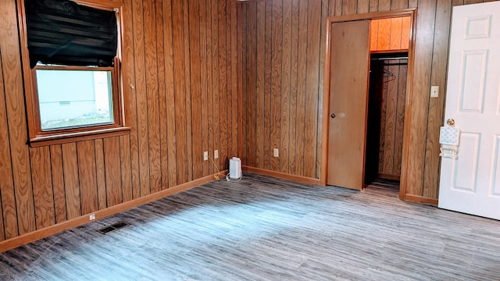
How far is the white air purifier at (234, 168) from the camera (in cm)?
487.1
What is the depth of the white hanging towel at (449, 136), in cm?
355.7
